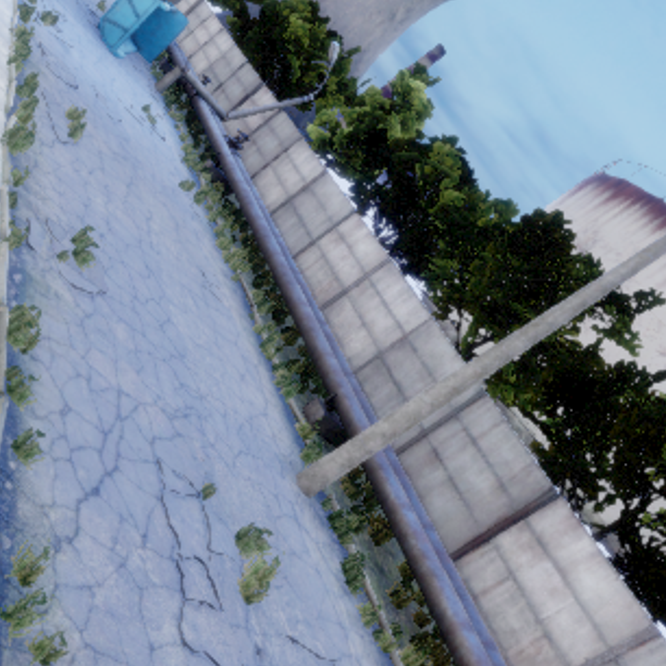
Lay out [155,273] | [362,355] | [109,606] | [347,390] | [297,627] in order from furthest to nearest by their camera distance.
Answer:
1. [362,355]
2. [347,390]
3. [155,273]
4. [297,627]
5. [109,606]

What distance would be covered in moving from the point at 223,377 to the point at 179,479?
14.2 feet

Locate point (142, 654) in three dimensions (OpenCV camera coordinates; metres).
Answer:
(-2.02, 3.21, 7.62)

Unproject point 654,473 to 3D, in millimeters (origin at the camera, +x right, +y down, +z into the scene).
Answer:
(7773, 3217, 20296)

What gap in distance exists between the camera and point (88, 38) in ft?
75.8

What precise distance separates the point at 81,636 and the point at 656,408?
676 inches

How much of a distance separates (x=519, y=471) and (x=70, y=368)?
1177 centimetres

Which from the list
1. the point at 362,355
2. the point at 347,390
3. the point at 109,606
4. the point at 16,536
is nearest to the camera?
the point at 16,536

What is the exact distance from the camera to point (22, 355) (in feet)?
27.8

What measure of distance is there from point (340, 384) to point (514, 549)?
197 inches

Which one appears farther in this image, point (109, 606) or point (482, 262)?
point (482, 262)

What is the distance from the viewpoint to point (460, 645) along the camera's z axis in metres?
13.9

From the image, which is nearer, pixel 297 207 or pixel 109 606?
pixel 109 606

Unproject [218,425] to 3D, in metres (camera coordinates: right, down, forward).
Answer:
(-2.12, 1.58, 12.83)

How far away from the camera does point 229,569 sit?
33.2 feet

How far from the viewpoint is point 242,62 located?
34.8 m

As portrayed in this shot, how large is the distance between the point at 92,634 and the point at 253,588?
328 cm

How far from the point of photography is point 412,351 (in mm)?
20951

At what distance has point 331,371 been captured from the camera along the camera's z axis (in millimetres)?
18187

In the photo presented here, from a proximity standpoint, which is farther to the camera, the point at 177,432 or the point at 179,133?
the point at 179,133

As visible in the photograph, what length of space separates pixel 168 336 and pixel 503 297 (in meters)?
10.9

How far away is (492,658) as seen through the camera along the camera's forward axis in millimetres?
14603

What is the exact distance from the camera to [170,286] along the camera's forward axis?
1496 cm
